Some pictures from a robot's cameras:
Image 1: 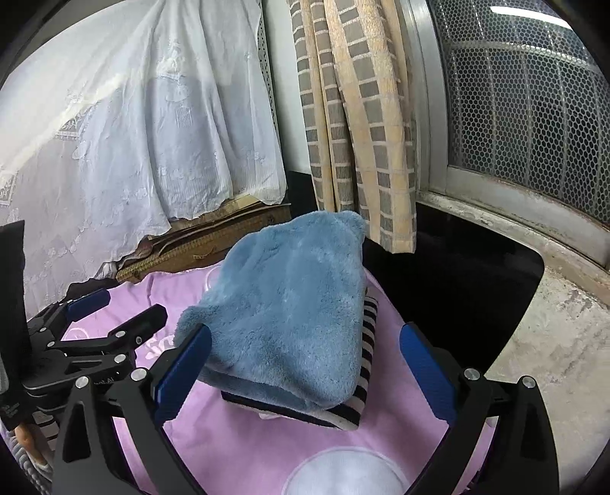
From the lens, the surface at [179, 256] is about 30.0in away.
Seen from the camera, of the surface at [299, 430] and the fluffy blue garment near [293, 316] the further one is the surface at [299, 430].
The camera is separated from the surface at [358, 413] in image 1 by 9.4in.
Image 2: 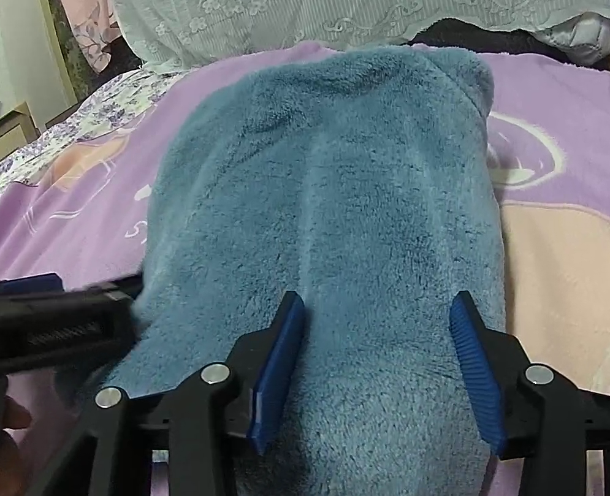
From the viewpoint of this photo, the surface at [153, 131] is 19.1in away.
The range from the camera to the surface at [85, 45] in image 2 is 44.7in.
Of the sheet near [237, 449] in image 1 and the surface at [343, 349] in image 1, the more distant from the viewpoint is the sheet near [237, 449] in image 1.
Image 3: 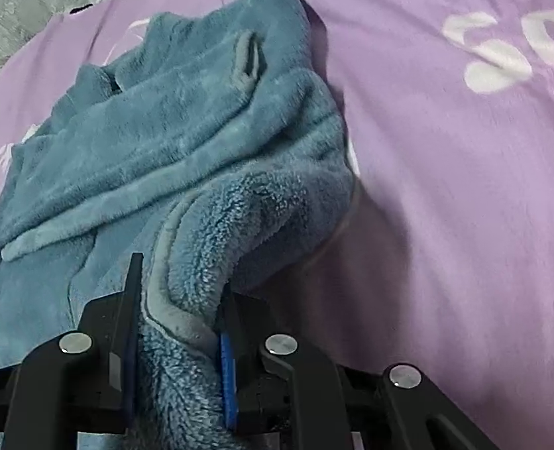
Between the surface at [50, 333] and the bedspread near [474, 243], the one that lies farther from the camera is the surface at [50, 333].
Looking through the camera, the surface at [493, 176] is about 6.2in away.
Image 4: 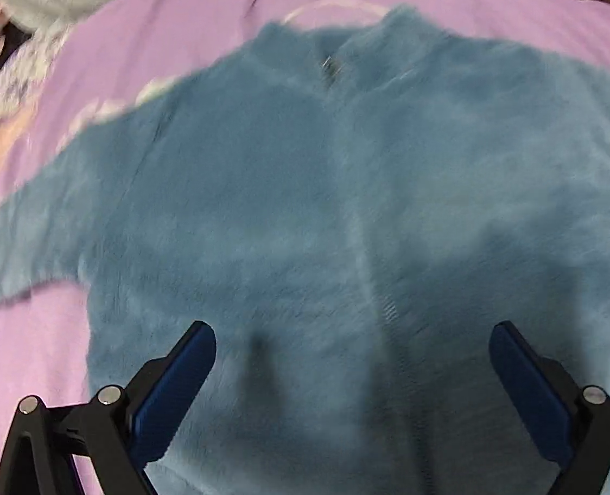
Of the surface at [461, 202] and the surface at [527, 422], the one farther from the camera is the surface at [461, 202].
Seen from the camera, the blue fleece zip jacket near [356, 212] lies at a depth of 6.3in.
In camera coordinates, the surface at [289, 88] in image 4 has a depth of 8.2in.
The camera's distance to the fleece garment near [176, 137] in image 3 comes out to 9.8in.
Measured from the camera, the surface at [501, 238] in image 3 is 5.7in away.
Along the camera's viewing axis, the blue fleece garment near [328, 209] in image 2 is 5.4in out.
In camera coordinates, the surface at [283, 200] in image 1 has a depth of 34.8in.
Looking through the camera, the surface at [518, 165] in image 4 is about 5.9in away.
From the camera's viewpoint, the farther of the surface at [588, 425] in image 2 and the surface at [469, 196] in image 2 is the surface at [469, 196] in image 2.
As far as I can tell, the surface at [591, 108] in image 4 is 6.0in from the camera.
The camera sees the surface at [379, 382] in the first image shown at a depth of 12.2in.
